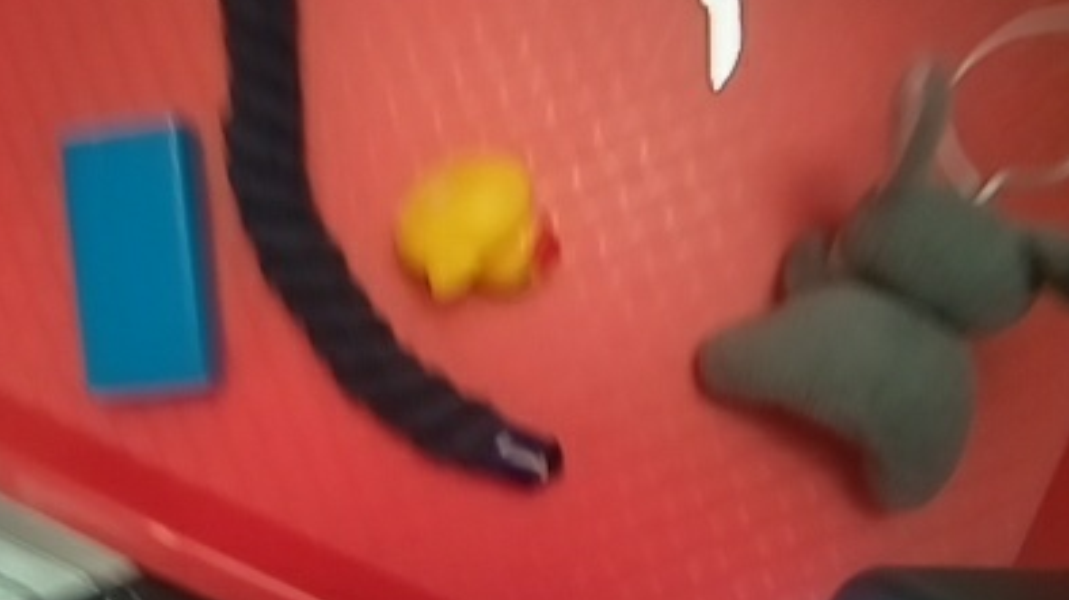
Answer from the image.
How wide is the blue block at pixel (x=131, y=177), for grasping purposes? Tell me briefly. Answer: roughly 3.3 cm
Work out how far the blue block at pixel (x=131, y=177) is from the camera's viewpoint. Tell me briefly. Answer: Approximately 20.9 cm.
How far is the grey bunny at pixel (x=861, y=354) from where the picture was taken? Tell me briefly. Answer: 17.4 cm or so.
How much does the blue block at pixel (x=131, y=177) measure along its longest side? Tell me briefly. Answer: Best guess, 6.3 cm.
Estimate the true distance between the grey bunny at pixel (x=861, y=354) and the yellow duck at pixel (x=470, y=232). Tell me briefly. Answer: Best guess: 8.2 cm.
